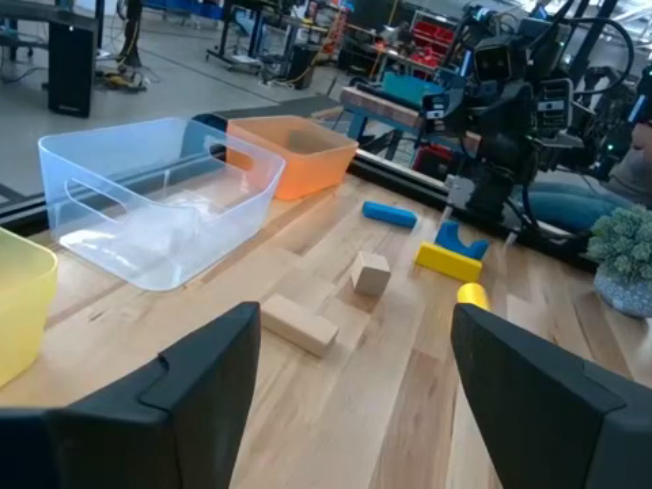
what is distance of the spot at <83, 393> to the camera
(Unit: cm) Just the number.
24.7
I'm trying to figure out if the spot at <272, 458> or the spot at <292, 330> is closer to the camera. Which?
spot at <272, 458>
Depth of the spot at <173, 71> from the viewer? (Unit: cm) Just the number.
434.3
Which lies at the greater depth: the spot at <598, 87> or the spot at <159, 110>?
spot at <159, 110>
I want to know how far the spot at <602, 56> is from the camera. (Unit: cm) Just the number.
56.2
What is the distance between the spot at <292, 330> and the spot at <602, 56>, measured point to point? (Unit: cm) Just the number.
53.9
